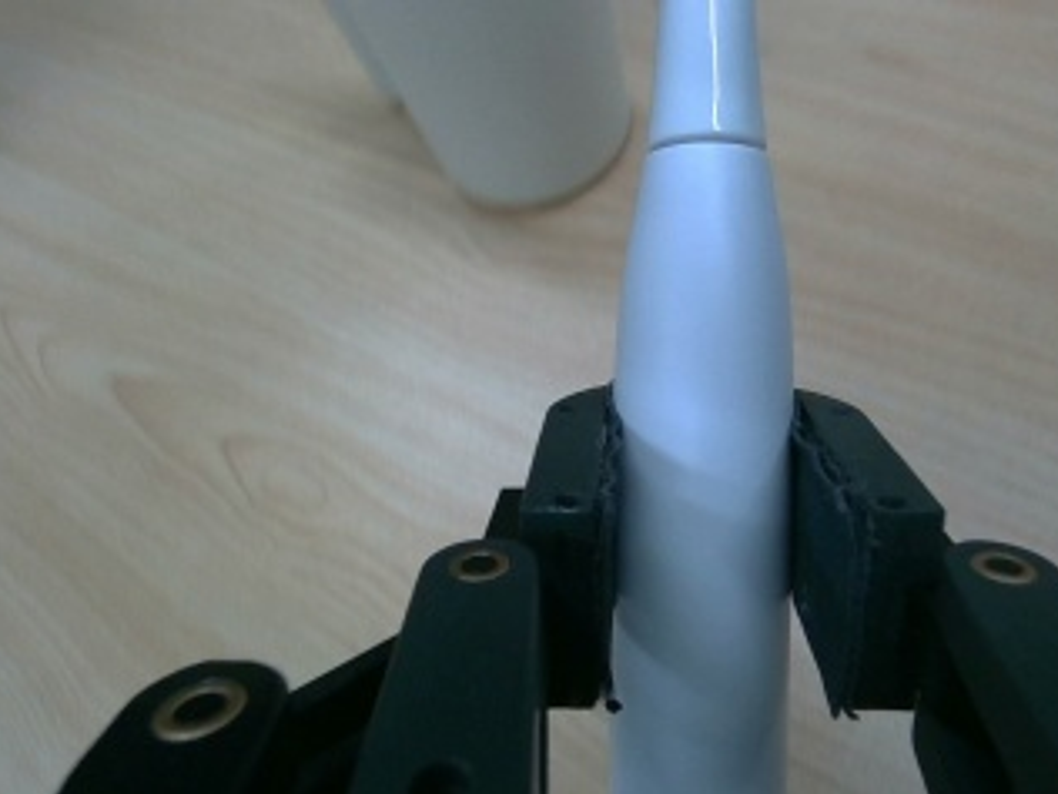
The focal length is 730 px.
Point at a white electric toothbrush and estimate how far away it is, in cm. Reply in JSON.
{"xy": [704, 323], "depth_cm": 8.5}
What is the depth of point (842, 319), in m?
0.211
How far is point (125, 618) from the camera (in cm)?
20.7
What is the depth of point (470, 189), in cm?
24.8
